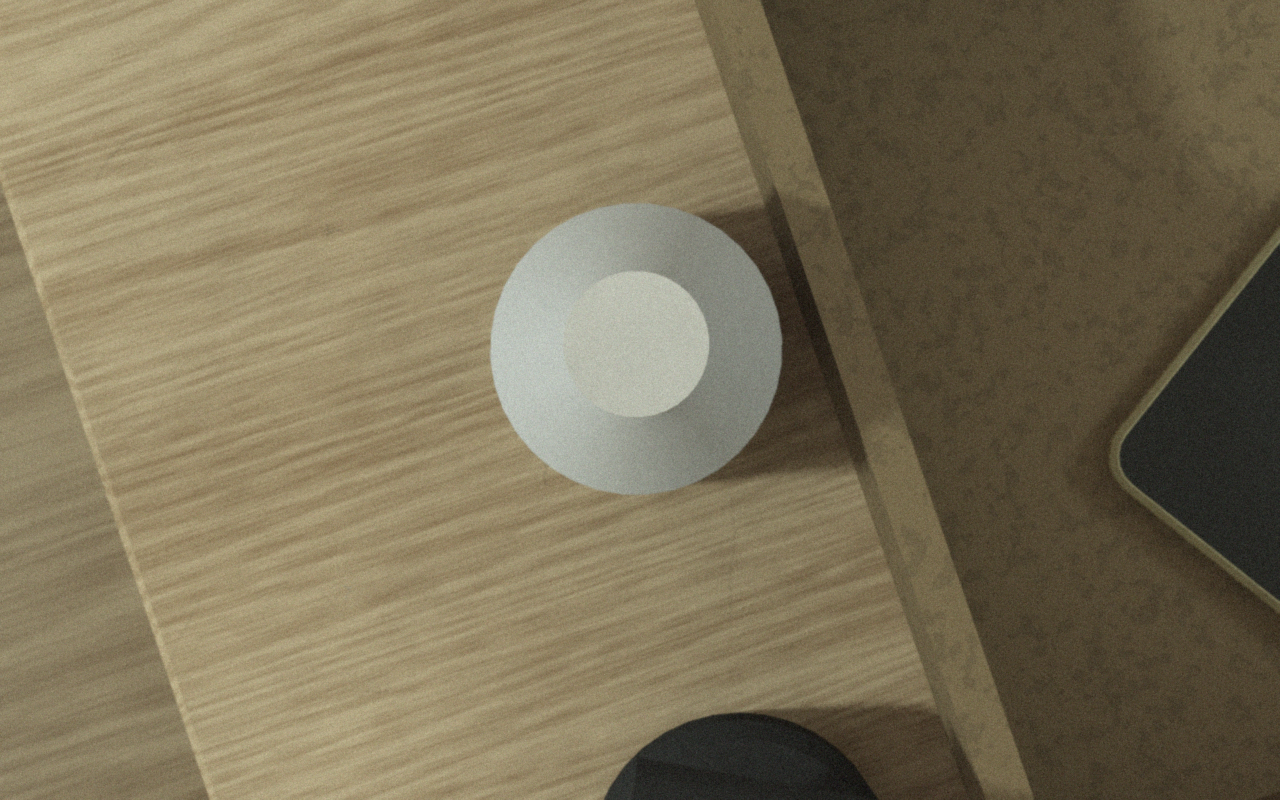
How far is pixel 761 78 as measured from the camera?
0.88m

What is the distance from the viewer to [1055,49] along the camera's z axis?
37.37 inches

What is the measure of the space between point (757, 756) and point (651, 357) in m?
0.14

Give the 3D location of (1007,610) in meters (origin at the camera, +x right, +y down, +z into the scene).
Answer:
(0.088, 0.050, 0.948)

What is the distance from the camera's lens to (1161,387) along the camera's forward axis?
940 mm

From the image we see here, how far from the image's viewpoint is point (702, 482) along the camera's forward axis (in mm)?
951

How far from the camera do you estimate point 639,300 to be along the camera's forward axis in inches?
32.01

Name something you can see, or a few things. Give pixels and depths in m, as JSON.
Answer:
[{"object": "bottle", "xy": [636, 348], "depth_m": 0.813}]

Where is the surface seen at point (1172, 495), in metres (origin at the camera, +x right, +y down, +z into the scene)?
(0.126, 0.023, 0.940)

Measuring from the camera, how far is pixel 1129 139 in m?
0.95

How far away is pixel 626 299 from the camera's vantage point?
2.668 feet

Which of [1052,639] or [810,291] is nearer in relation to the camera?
[810,291]

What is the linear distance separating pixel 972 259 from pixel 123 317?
0.669 feet

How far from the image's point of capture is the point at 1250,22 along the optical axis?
94.9 centimetres

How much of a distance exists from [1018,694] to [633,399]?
0.18 m

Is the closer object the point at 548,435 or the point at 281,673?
the point at 548,435

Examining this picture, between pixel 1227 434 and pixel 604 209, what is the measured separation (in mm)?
177
